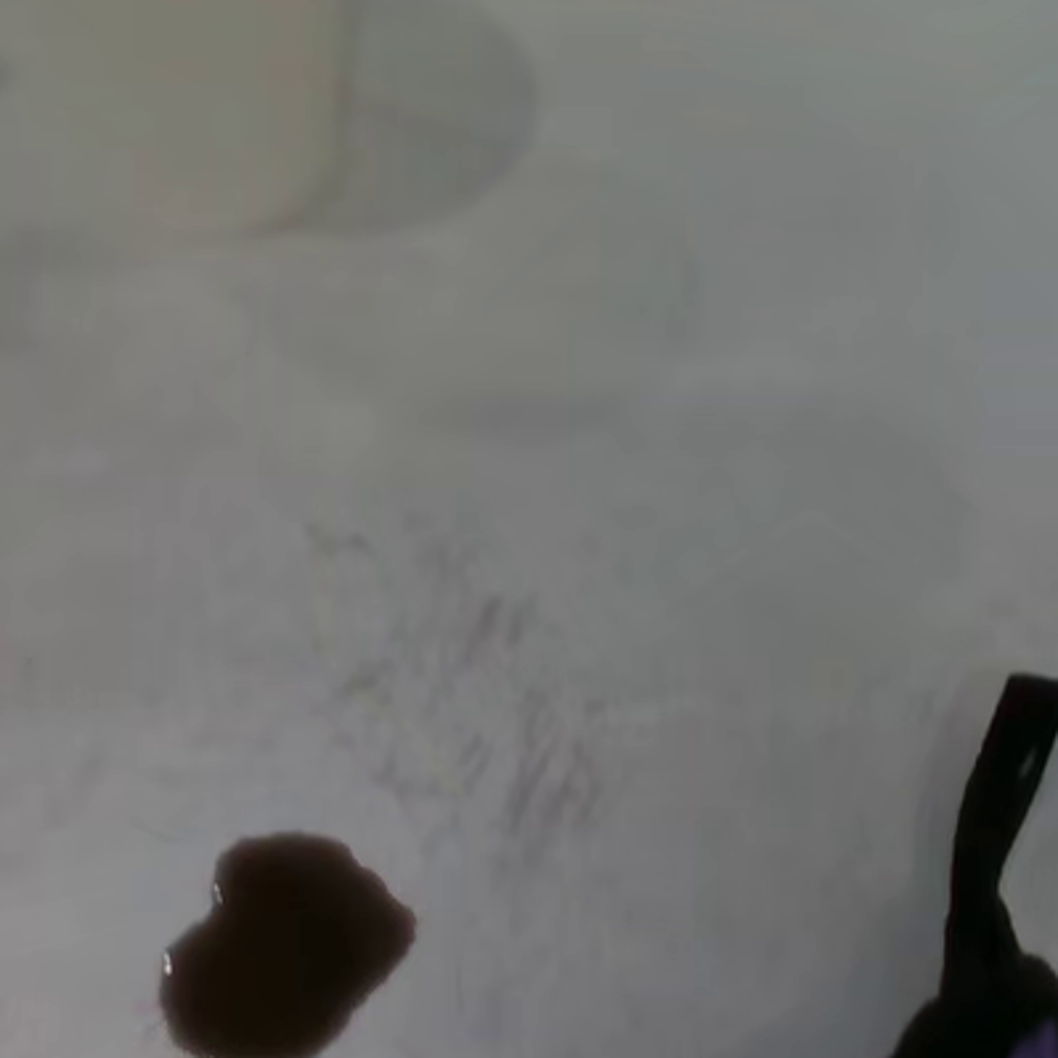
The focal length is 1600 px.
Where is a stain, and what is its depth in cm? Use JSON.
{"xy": [282, 947], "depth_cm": 23.5}
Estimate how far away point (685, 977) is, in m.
0.24
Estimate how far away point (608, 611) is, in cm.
27.0
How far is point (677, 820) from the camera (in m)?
0.25
